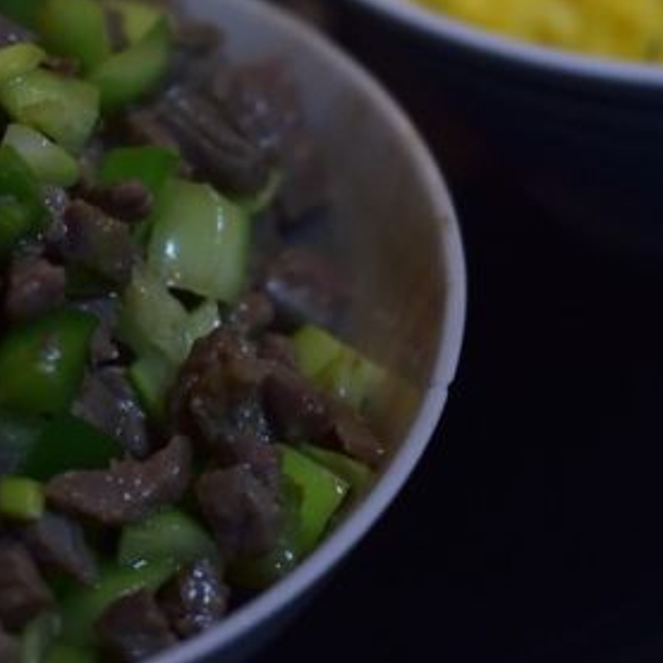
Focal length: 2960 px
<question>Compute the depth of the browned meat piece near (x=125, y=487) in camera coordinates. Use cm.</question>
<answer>It's roughly 44.2 cm from the lens.</answer>
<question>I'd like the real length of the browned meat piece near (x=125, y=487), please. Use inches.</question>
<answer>Probably 0.8 in.</answer>
